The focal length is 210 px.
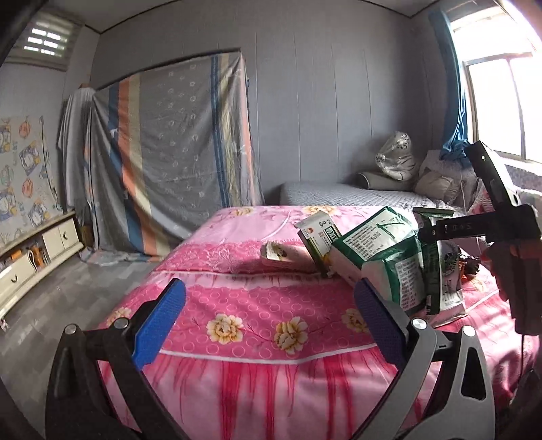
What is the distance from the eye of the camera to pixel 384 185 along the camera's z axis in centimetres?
175.1

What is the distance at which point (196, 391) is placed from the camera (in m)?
0.14

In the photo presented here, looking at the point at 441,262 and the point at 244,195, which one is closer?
the point at 441,262

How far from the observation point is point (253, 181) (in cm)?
156.1

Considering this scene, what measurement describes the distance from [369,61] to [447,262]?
246.2cm

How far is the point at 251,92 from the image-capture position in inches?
68.56

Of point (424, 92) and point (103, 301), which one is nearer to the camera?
point (103, 301)

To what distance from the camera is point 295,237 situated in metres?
0.49

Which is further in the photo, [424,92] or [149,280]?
[424,92]

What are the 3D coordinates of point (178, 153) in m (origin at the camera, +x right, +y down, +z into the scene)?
(-0.700, -0.502, 1.403)

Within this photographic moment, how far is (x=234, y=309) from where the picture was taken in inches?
10.33

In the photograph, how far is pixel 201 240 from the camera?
1.611 feet

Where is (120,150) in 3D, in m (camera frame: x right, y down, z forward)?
(-1.267, -0.587, 1.344)

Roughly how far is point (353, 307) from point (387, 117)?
2.34m

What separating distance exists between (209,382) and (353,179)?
219.2 cm

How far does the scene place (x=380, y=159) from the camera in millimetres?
1737

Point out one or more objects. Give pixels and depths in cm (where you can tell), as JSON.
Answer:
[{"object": "low cabinet", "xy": [30, 254]}, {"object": "striped sheet", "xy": [169, 162], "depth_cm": 142.0}, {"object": "cartons", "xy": [390, 257], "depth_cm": 21.0}]

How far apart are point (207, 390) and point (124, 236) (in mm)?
1876
